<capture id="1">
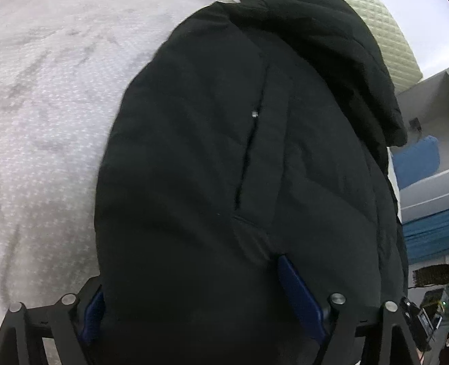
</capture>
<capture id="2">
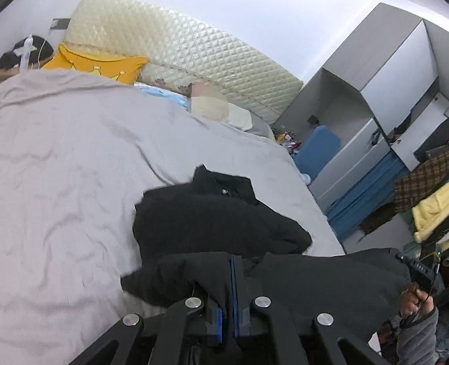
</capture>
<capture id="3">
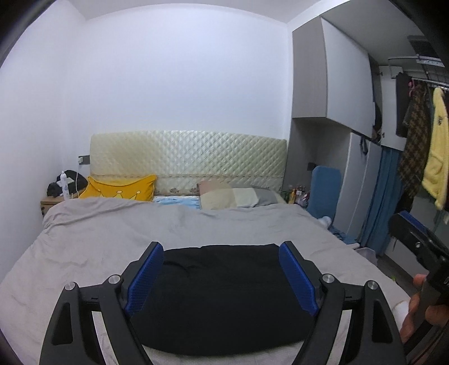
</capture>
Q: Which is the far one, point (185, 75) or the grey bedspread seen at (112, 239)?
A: Point (185, 75).
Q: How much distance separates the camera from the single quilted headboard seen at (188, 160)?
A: Around 1.353 meters.
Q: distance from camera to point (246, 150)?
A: Around 1.413 meters.
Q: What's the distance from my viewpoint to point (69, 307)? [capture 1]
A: Around 0.054 meters.
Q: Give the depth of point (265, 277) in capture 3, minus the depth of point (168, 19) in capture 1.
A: 0.176 meters.
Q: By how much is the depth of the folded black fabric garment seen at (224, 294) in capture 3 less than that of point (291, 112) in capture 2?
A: 1.311 meters.
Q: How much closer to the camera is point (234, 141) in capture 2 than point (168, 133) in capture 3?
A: 0.199 meters.
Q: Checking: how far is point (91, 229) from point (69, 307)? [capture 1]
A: Around 0.069 meters.
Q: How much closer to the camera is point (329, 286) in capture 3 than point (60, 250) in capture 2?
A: 0.243 meters.
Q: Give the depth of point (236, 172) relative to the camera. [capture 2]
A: Around 0.877 meters.
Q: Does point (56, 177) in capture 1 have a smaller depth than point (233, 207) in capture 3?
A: Yes.
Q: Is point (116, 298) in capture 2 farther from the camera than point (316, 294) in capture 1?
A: Yes.
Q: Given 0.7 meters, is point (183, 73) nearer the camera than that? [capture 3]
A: No.
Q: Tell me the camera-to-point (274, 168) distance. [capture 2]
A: Around 1.108 meters.
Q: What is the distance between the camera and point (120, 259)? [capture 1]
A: Around 0.083 meters.
